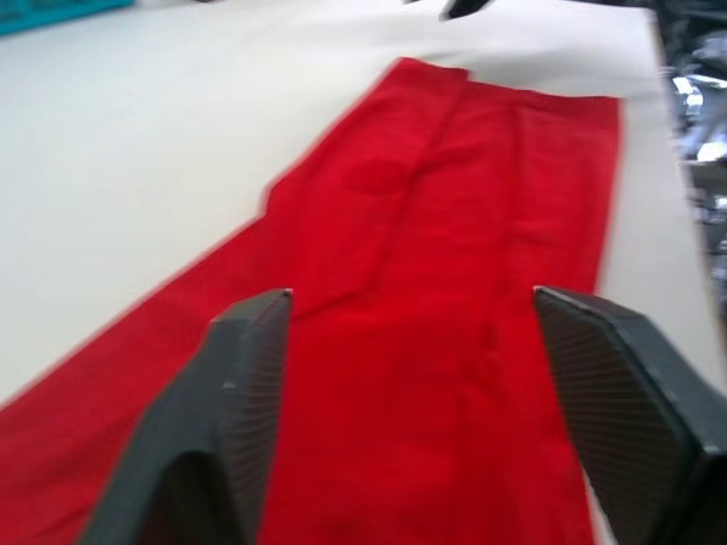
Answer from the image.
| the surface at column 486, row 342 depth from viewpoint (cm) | 20.4 |
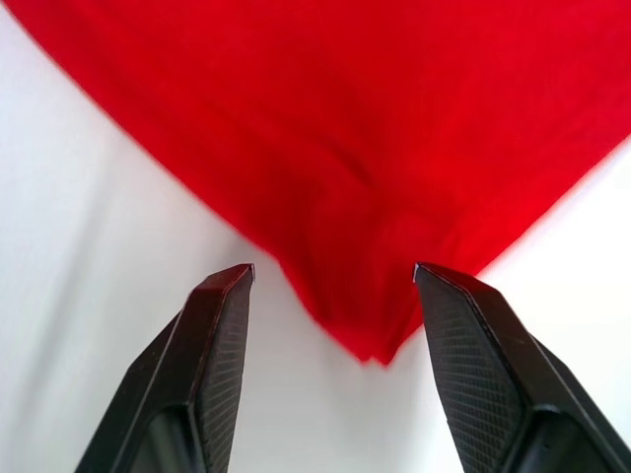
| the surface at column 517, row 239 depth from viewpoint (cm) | 12.2 |
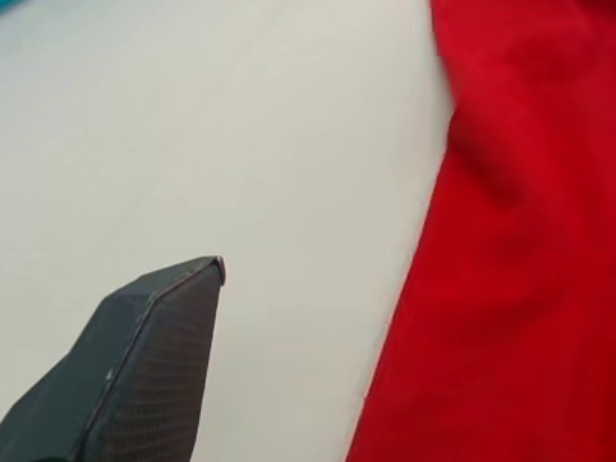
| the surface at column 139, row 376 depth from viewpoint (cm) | 6.7 |
